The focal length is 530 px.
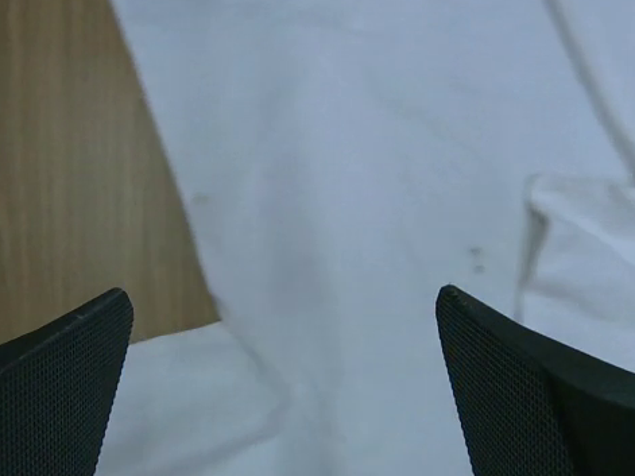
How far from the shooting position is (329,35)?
13.63 inches

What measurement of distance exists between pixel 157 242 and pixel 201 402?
0.096 m

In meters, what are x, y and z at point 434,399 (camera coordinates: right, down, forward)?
(0.068, 0.094, 0.310)

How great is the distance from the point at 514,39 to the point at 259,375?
277 millimetres

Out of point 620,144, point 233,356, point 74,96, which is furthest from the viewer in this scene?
point 620,144

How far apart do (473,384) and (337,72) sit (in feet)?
0.866

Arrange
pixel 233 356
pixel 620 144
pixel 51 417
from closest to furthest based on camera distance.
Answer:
1. pixel 51 417
2. pixel 233 356
3. pixel 620 144

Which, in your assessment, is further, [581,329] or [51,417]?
[581,329]

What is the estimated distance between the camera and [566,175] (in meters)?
0.345

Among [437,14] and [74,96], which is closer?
[74,96]

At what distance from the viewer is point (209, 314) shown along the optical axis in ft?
1.010

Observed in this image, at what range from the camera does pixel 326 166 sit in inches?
12.98

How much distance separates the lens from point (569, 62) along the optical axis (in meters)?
0.361

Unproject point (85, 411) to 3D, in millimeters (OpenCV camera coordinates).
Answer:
(-52, 39, 116)

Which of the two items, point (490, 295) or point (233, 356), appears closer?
point (233, 356)

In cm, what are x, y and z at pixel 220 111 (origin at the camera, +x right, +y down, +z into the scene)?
(-6.1, -7.9, 32.9)

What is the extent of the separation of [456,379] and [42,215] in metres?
0.269

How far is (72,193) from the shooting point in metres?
0.313

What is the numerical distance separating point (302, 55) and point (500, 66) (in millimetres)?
133

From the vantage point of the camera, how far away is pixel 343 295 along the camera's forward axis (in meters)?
0.316

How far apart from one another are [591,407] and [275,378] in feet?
0.806

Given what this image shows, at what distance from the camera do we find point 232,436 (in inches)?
11.61

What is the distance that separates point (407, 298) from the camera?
1.048 ft
